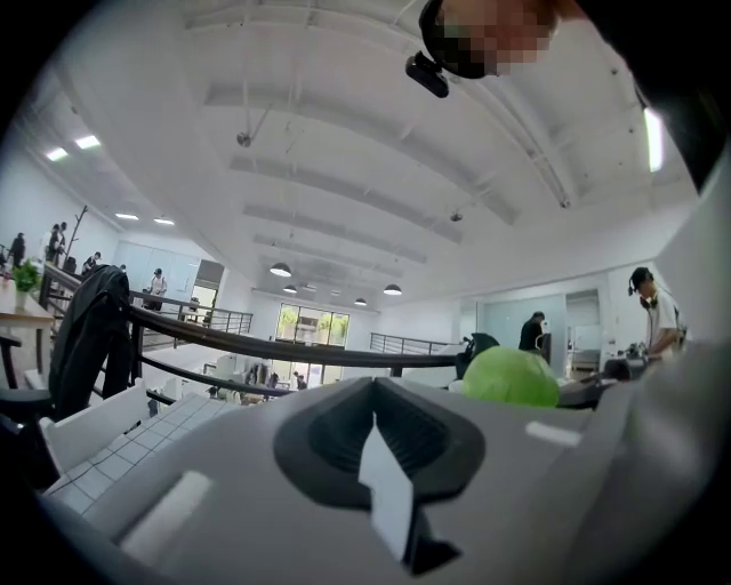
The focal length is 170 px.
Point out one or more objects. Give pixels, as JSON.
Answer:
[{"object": "vegetable", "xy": [511, 378]}]

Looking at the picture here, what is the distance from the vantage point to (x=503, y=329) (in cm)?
434.1

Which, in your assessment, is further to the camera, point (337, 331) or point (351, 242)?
point (337, 331)

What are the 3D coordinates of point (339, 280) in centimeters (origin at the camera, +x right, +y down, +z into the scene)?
(-111.1, -46.9, 642.3)

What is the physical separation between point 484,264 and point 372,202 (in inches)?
112.15

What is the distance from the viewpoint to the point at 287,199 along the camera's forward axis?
3366mm

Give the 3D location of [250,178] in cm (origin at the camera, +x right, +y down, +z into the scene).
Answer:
(-240.8, -232.4, 271.7)

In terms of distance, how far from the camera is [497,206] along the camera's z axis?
265.3cm

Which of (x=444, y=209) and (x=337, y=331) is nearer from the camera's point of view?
(x=444, y=209)

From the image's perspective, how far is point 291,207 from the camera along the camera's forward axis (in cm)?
362.7

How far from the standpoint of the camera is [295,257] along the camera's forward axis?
5.521m

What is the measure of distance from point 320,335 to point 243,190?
5.050m

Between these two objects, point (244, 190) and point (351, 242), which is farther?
point (351, 242)

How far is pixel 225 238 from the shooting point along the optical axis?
3331 millimetres

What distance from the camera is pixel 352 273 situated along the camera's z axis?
6.219 metres

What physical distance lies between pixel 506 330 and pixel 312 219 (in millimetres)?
6283

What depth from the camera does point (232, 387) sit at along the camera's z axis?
0.583 m

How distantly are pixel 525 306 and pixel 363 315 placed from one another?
544.2 cm
